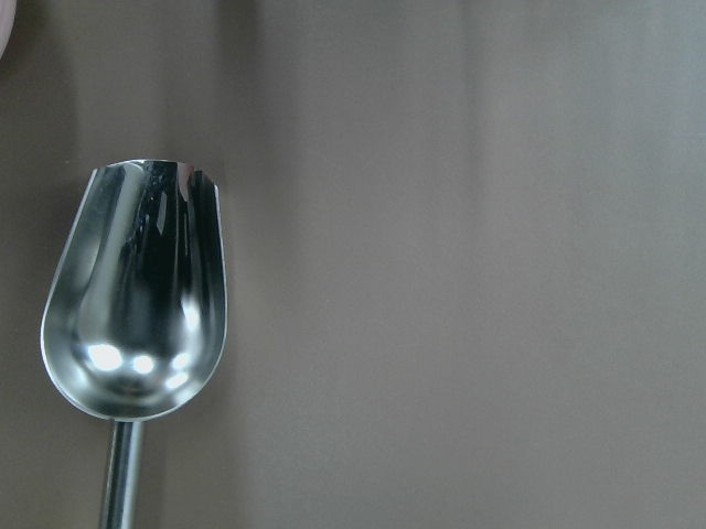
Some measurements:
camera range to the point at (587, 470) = 0.347 m
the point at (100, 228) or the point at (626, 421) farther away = The point at (626, 421)
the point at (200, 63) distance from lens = 0.302 m
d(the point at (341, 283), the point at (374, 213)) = 0.049 m
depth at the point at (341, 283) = 0.321 m
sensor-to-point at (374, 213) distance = 0.319 m
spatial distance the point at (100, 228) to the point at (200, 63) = 0.113 m
